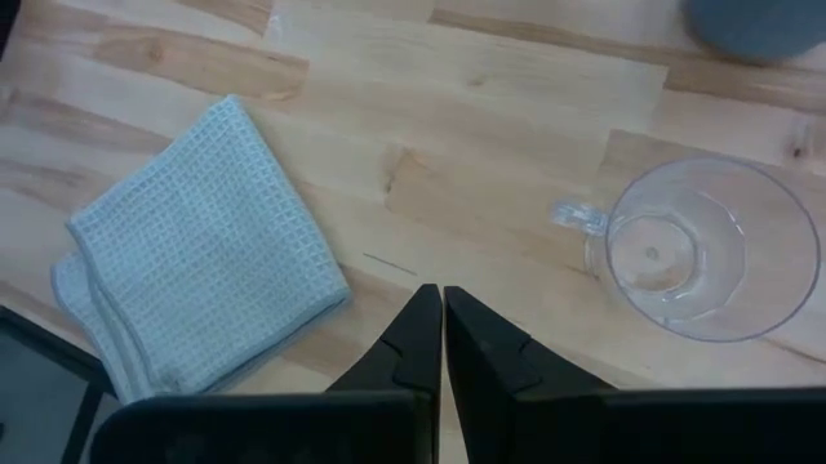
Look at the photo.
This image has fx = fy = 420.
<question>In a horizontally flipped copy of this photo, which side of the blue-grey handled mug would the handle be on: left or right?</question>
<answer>right</answer>
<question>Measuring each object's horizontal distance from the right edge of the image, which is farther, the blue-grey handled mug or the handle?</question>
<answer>the handle</answer>
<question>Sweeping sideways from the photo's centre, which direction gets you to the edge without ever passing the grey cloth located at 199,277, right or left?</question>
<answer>right</answer>
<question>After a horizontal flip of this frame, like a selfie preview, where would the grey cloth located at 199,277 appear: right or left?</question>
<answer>right</answer>
